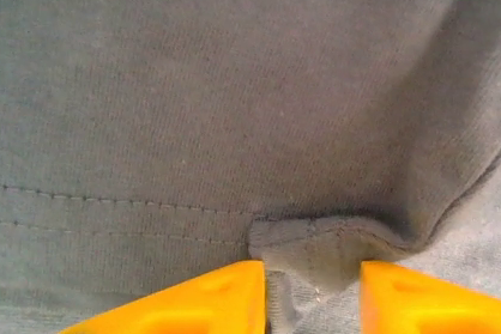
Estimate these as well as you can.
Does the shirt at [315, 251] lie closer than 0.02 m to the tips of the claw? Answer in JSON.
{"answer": true}

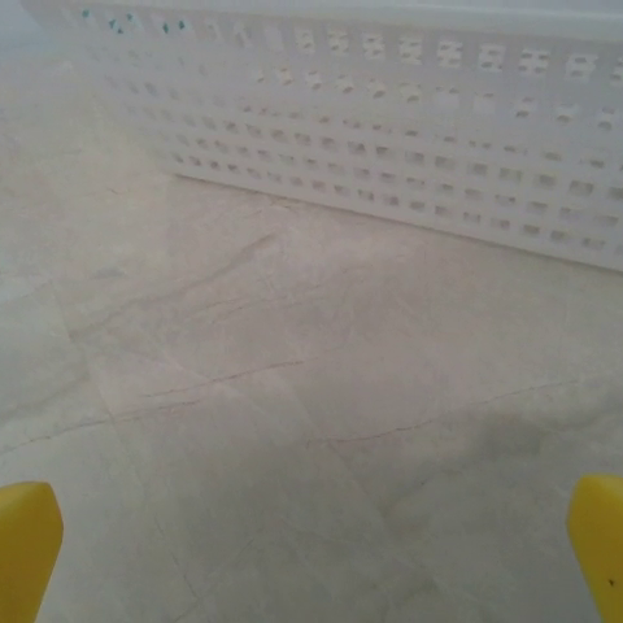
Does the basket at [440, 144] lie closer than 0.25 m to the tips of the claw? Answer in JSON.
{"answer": true}

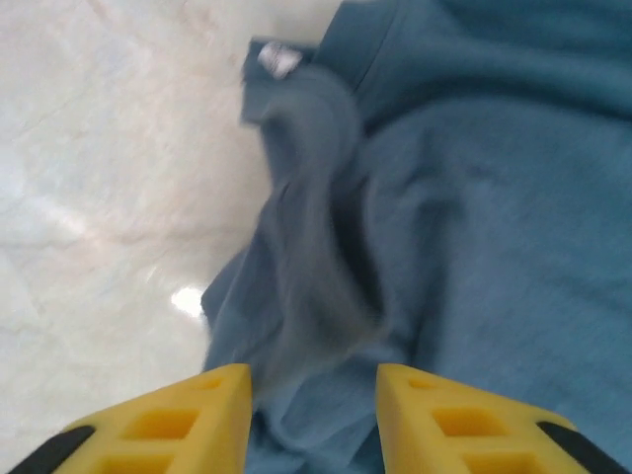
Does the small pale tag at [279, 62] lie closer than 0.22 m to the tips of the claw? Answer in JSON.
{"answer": true}

